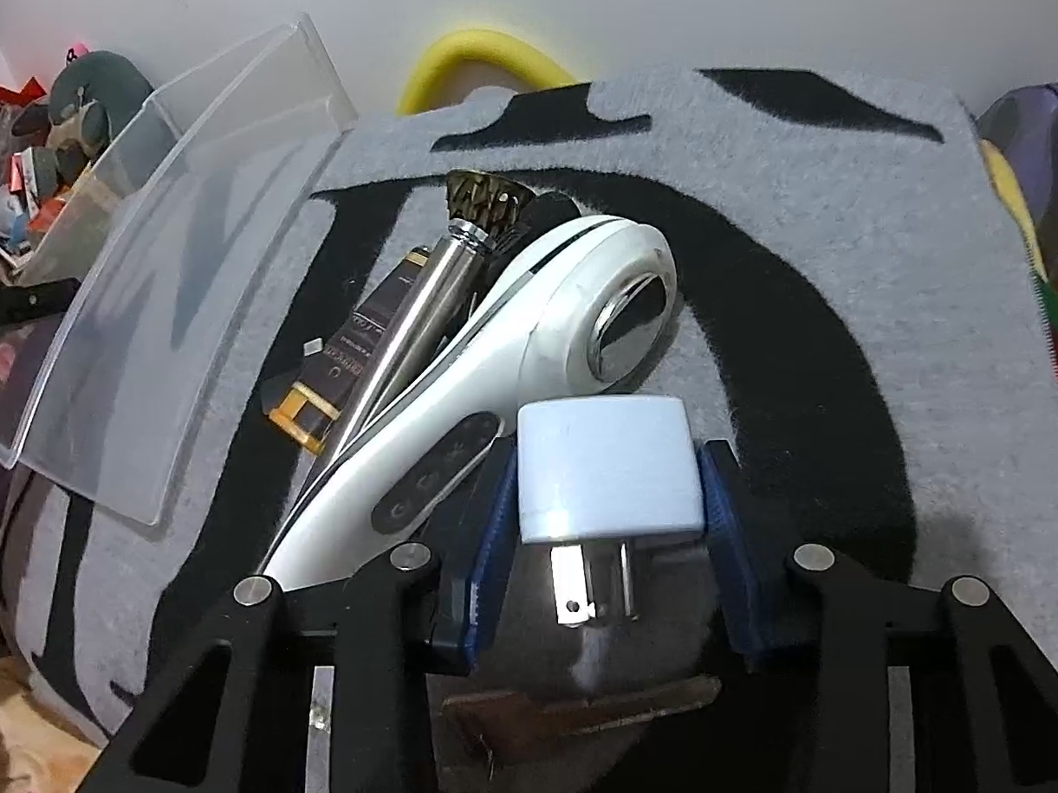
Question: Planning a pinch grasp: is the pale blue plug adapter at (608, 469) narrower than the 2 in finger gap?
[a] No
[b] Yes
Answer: b

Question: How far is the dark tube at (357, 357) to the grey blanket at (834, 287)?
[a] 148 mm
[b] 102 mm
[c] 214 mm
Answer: a

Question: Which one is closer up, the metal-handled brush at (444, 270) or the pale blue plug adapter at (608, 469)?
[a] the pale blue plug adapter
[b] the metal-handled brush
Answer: a

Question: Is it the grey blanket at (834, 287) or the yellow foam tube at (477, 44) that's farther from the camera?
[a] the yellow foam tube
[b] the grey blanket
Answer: a

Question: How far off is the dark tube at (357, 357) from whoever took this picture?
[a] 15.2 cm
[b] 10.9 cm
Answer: a

